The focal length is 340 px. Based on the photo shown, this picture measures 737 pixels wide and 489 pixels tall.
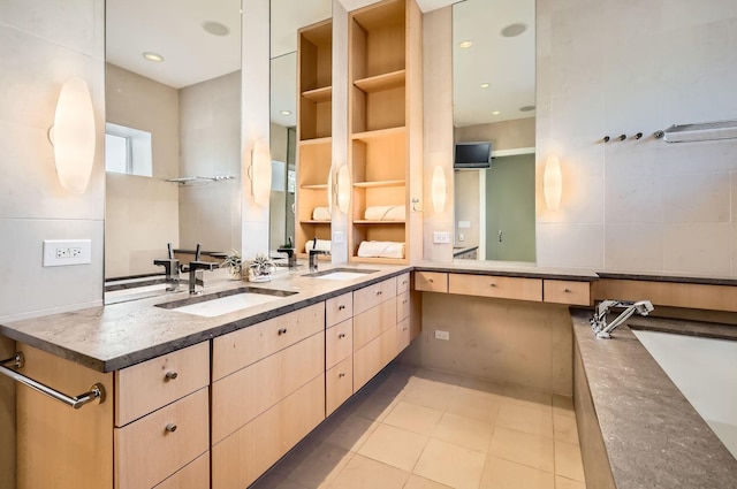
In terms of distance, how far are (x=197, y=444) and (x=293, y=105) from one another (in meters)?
2.26

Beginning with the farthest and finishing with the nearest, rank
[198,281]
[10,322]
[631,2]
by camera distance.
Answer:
1. [631,2]
2. [198,281]
3. [10,322]

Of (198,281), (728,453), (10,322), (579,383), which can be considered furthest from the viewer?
(579,383)

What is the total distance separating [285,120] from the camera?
2.48 metres

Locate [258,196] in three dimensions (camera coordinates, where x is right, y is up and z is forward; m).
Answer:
(-0.70, 0.31, 2.19)

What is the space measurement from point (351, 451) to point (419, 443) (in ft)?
1.34

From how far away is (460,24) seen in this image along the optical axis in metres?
2.96

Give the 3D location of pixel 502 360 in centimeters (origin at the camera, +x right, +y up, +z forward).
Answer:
(111, -97, 286)

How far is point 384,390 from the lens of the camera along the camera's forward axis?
8.92 ft

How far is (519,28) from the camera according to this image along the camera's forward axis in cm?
274

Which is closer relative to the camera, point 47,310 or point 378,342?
point 47,310

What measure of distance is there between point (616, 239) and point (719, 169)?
0.70 meters

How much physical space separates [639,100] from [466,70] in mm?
1308

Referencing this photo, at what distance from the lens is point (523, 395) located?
267cm

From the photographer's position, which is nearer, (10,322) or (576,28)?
(10,322)

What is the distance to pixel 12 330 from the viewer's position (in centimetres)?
111

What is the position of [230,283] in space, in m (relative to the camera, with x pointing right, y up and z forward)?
(-0.78, -0.22, 1.96)

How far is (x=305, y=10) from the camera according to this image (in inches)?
103

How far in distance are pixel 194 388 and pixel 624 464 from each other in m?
1.25

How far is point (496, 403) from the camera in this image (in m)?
2.54

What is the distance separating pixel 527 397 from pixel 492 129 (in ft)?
7.16

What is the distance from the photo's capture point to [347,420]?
2.29m

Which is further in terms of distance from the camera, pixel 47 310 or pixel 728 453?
pixel 47 310
